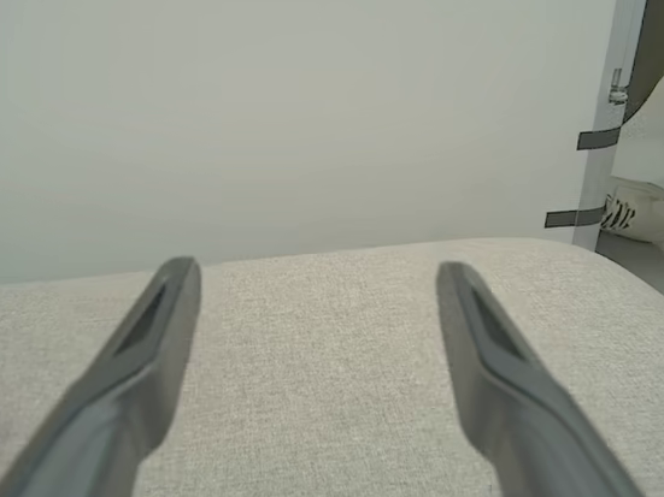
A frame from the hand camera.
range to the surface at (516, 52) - 599 mm.
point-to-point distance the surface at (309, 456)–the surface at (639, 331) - 236 mm.
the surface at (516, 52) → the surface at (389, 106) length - 137 mm.
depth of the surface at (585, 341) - 372 mm.
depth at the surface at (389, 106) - 614 mm.
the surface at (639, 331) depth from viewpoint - 387 mm.
